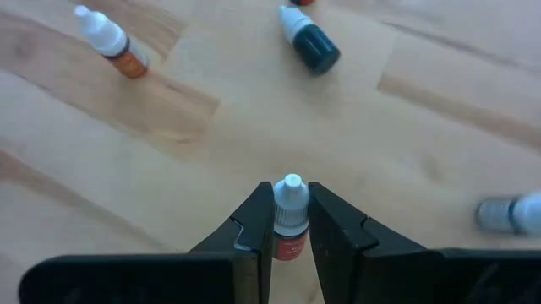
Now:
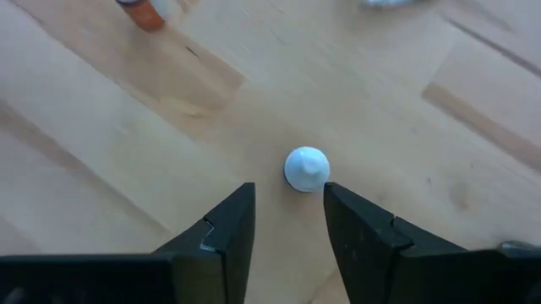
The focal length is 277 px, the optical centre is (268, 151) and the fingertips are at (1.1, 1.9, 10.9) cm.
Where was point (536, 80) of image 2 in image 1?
[471, 57]
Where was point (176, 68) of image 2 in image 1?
[161, 104]
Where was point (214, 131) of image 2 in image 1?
[200, 150]
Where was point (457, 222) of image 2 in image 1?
[434, 191]
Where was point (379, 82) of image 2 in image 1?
[337, 84]
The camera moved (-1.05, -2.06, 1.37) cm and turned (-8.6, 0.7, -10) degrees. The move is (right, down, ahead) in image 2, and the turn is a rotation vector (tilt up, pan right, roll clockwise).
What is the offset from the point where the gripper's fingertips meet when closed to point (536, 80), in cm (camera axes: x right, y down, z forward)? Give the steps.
Same point in image 1: (471, 57)
Lens distortion: small
Corrected for the turn = (471, 57) rotated by (8.6, -0.7, 10) degrees = (494, 49)
Parallax in x = 494 − 536 = -42 px
Pixels from centre = 494 − 268 = 226 px
Depth = (focal length × move right − pixels from centre × move ahead) / parallax = (277 × (-1.05) − 226 × 1.37) / (-42) = (-290.85 − 309.62) / (-42) = -600.47 / (-42) = 14.3 cm
Right of the camera ≈ 14.0 cm
Down from the camera ≈ -3.7 cm
From the fingertips = (right, down, depth) − fingertips = (14.0, -3.7, 14.3) − (1.1, 1.9, 10.9) = (12.9, -5.6, 3.4) cm
Between the fingers? no
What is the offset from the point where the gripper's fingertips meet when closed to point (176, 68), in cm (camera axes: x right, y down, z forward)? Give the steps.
Same point in image 1: (161, 104)
Lens distortion: small
Corrected for the turn = (161, 104) rotated by (8.6, -0.7, 10) degrees = (166, 40)
Parallax in y = 40 − 68 = -28 px
Pixels from centre = 40 − 151 = -111 px
Depth = (focal length × move down − pixels from centre × move ahead) / parallax = (277 × (-2.06) − (-111) × 1.37) / (-28) = (-570.62 − (-152.07)) / (-28) = -418.55 / (-28) = 14.9 cm
Right of the camera = (x − centre x) × depth / focal length = (176 − 268) × 14.9 / 277 = -4.9 cm
Down from the camera = (y − centre y) × depth / focal length = (68 − 151) × 14.9 / 277 = -4.5 cm
From the fingertips = (right, down, depth) − fingertips = (-4.9, -4.5, 14.9) − (1.1, 1.9, 10.9) = (-6.0, -6.4, 4.0) cm
Between the fingers? no
